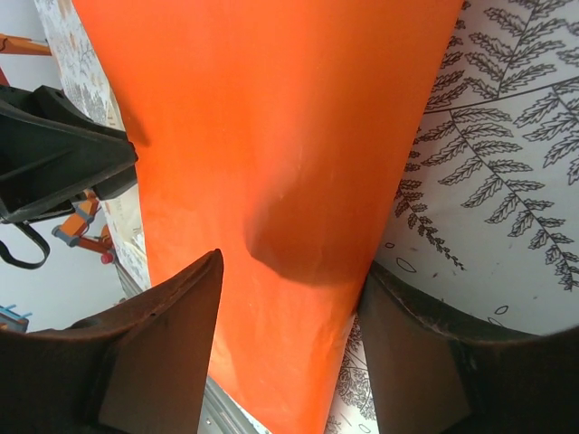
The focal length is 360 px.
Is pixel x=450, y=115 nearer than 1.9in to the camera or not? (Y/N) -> N
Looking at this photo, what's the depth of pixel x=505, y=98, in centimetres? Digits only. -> 8.8
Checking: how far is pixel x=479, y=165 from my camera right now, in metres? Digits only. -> 0.099
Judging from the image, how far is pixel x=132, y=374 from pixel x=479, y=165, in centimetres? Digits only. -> 9.9
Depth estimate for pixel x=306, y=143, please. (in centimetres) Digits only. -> 12.0
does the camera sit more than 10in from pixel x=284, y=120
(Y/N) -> N
